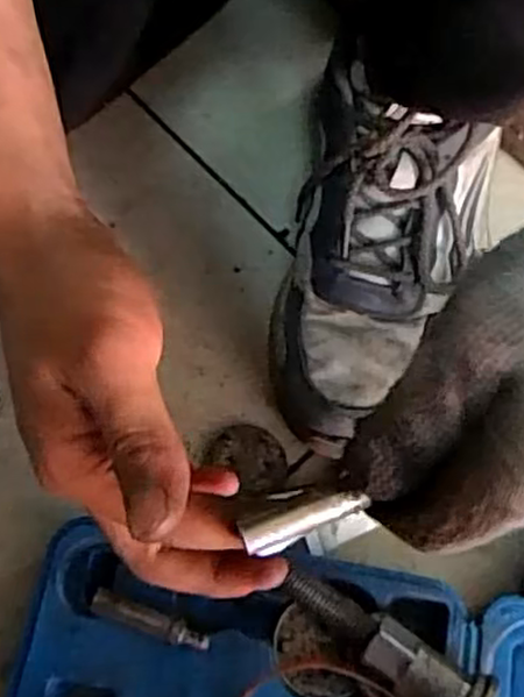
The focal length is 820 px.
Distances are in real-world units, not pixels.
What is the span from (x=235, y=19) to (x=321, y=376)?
0.262 m

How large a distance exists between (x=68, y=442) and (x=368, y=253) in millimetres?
192

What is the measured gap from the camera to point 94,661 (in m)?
0.367

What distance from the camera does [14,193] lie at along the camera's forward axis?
0.886 feet

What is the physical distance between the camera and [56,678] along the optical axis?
36.5 cm

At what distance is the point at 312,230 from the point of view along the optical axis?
15.92 inches

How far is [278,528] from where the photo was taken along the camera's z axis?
0.248 metres

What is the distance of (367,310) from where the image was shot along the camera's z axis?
0.393 m

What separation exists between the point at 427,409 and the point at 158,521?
8.2 centimetres

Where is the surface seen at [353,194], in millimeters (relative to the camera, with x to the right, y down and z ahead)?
(44, -73, 386)

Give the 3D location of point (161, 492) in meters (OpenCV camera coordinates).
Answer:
(-0.028, 0.041, 0.232)

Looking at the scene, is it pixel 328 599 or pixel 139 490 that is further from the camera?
pixel 328 599

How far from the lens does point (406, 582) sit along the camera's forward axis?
0.375 m

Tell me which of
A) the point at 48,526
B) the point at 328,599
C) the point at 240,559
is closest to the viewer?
the point at 240,559

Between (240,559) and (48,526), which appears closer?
(240,559)

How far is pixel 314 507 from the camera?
24.9 cm

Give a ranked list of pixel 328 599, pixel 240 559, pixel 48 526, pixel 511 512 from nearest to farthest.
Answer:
1. pixel 511 512
2. pixel 240 559
3. pixel 328 599
4. pixel 48 526

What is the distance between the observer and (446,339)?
23.1 centimetres

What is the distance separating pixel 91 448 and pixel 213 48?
33.7cm

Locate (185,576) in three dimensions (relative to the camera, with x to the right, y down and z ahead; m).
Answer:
(-0.026, 0.079, 0.287)

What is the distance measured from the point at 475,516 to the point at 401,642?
13.8cm

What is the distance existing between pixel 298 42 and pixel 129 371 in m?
0.335
